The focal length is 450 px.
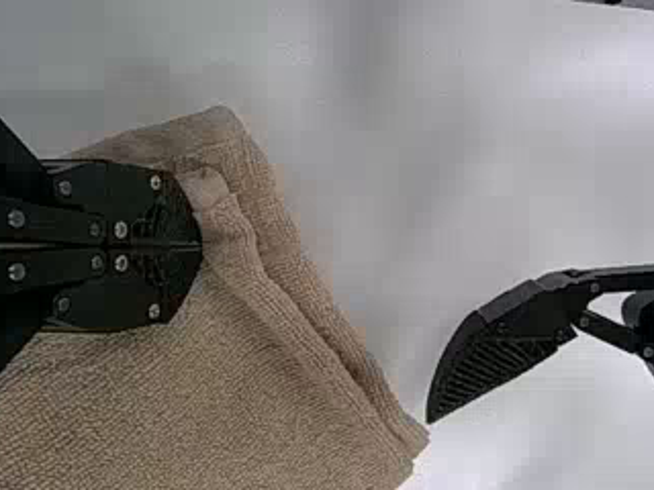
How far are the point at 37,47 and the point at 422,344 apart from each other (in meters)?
0.244

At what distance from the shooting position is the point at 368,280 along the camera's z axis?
0.257 m

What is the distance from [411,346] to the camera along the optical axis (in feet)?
0.899

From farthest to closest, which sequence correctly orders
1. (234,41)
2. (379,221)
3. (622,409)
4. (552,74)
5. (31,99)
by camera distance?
(622,409) > (552,74) > (379,221) > (234,41) > (31,99)

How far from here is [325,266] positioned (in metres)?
0.242

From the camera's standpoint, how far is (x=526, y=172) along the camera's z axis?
1.079 feet

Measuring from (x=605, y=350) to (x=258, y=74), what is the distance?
1.242ft

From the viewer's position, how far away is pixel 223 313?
0.695 ft

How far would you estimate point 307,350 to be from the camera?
21.9 cm

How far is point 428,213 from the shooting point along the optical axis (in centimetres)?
27.9

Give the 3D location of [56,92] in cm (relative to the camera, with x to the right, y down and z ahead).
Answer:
(-10.8, -6.1, 18.0)

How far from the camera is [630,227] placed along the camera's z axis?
0.410 metres

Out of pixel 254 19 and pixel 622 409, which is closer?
pixel 254 19

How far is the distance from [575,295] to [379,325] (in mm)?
111

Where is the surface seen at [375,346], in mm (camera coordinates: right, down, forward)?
(28, 59, 260)

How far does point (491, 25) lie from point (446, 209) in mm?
140

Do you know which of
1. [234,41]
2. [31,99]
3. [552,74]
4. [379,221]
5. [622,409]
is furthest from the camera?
[622,409]

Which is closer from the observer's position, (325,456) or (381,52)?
(325,456)

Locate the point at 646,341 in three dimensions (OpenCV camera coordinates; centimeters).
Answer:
(13.6, 4.1, 18.1)

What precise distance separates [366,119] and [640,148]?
12.95 inches

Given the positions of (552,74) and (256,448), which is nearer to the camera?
(256,448)

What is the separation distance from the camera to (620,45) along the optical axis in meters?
0.395

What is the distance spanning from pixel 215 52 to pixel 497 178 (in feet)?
0.677
